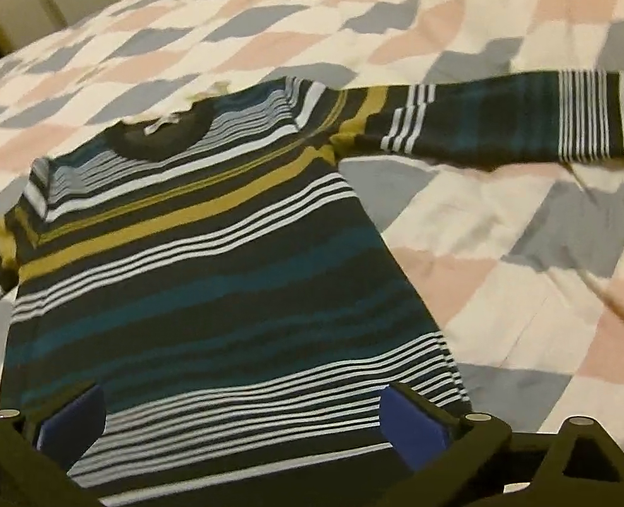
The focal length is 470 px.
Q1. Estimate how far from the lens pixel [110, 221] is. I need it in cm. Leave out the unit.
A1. 58.2

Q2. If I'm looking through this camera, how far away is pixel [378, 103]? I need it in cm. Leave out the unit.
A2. 62.6

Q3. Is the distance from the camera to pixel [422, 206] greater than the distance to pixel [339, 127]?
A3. Nope.

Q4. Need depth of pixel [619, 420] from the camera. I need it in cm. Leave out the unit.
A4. 32.4

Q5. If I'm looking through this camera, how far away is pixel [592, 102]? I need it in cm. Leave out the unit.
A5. 48.4

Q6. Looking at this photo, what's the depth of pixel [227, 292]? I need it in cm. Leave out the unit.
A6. 46.8

